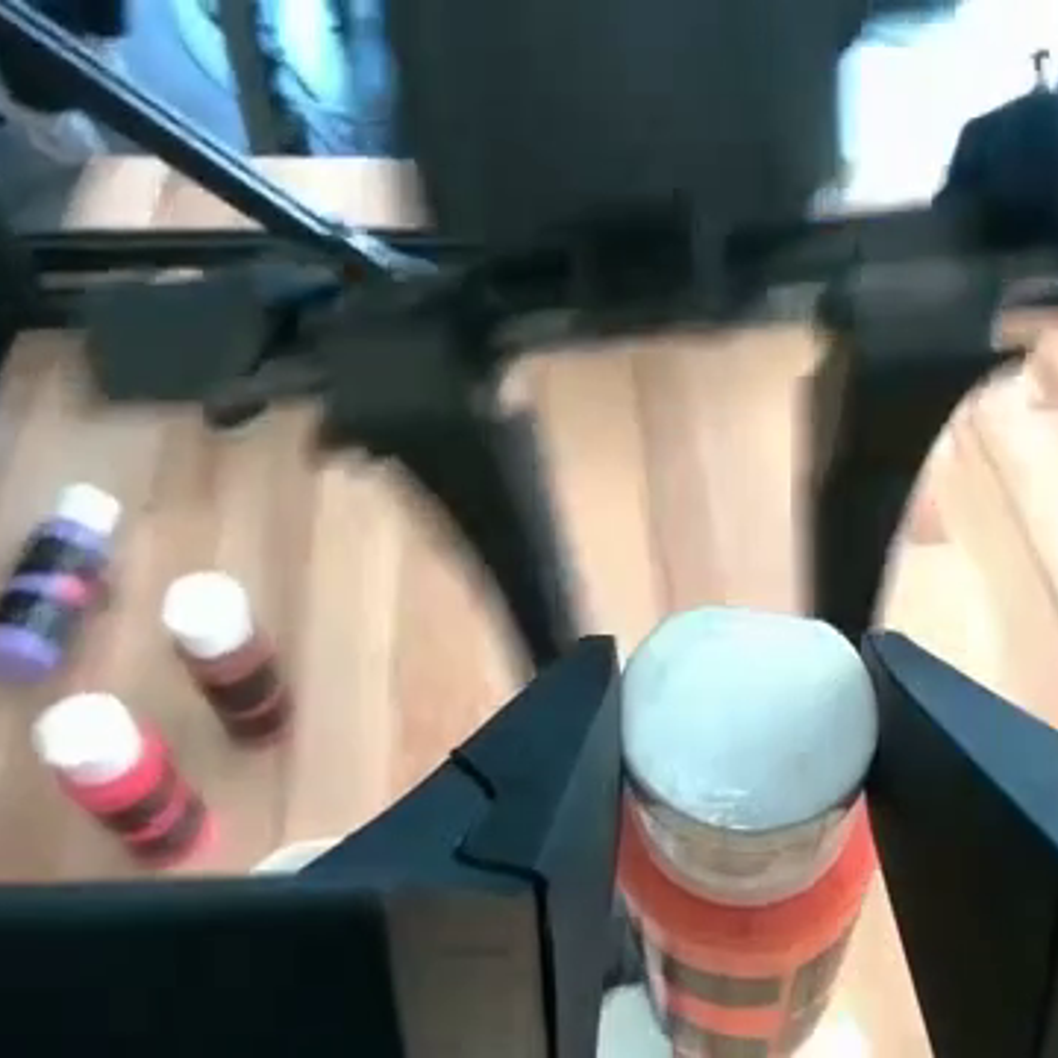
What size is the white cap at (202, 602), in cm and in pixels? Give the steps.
True size ≈ 3.3 cm
Endpoints: (193, 573), (220, 654)
Size in the image = √((220 - 193)² + (654 - 573)²) = 85 px
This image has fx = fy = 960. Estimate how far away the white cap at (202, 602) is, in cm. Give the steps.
Distance from the camera = focal length × true size / size in the image = 960 × 3.3 / 85 = 37.3 cm
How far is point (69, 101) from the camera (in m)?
0.484
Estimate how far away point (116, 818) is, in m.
0.354
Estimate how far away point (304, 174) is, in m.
0.694
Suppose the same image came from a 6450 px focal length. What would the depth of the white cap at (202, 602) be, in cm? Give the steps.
Distance from the camera = focal length × true size / size in the image = 6450 × 3.3 / 85 = 250.4 cm
